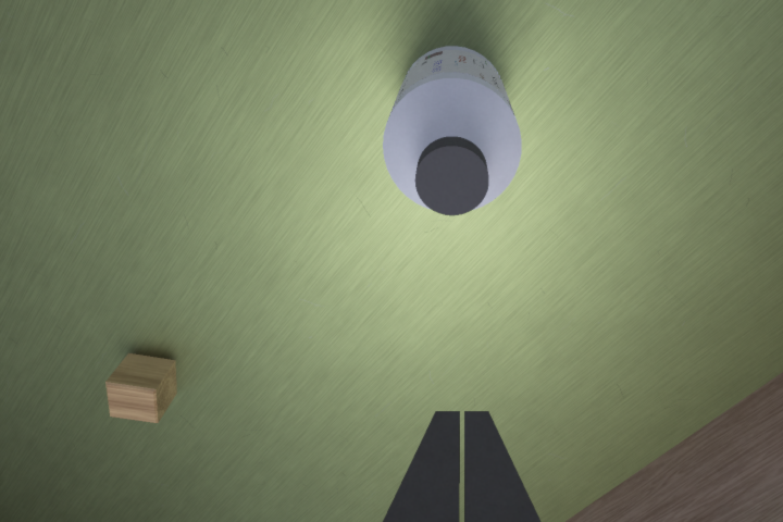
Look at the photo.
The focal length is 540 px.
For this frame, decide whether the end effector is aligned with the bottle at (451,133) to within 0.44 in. no
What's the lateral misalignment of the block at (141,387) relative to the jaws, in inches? left 9.4 in
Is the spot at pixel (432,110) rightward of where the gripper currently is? no
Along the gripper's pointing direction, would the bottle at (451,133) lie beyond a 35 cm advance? no
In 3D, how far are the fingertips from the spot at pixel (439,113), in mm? 154 mm
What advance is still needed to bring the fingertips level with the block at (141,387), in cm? 22.2 cm
